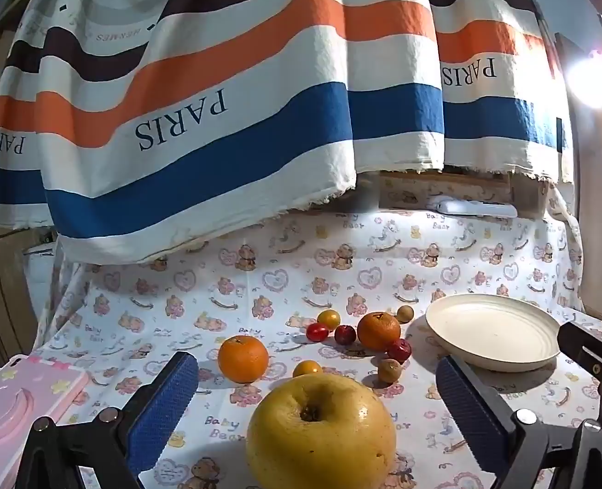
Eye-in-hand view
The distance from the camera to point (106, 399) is 20.3cm.
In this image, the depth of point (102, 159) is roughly 29.6cm.
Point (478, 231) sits 37.5cm from the camera.
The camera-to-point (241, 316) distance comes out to 38.0cm.
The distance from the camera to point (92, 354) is 30.6cm.
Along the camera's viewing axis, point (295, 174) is 27.6cm out.
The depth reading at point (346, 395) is 12.8cm.
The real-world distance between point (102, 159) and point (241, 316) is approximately 29.5cm.
